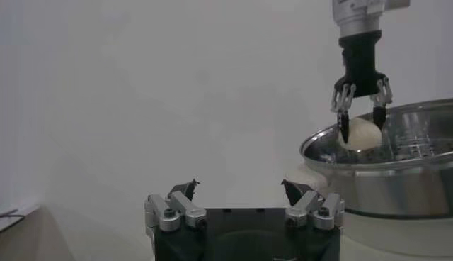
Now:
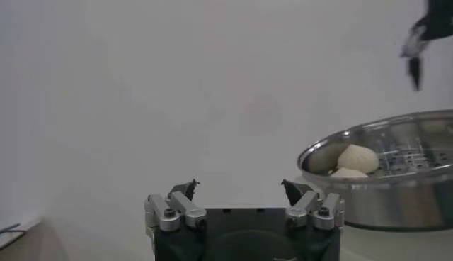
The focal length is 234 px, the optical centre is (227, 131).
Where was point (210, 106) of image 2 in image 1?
[211, 93]
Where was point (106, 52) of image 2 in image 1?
[106, 36]
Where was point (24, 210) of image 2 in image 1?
[23, 195]
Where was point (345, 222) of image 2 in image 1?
[348, 210]
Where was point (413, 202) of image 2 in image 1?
[419, 189]
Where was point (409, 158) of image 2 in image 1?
[415, 148]
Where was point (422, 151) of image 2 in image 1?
[429, 141]
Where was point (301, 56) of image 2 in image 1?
[306, 44]
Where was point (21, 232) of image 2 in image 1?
[20, 217]
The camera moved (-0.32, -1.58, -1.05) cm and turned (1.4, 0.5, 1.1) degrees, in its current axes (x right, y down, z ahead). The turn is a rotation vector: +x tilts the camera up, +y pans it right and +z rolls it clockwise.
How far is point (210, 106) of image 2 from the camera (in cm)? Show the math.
Same point in image 1: (211, 93)
Lens distortion: small
With the camera's turn undone = (211, 93) rotated by (-1.4, -0.5, -1.1) degrees = (208, 99)
Shift in y = 99 - 106 = -7 px, too small to triangulate
Depth by eye ~ 64.7 cm
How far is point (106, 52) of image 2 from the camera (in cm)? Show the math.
Same point in image 1: (106, 36)
Lens distortion: small
With the camera's turn undone = (106, 36) rotated by (-1.4, -0.5, -1.1) degrees = (103, 45)
Shift in y = 45 - 52 = -7 px, too small to triangulate
Depth by eye ~ 60.3 cm
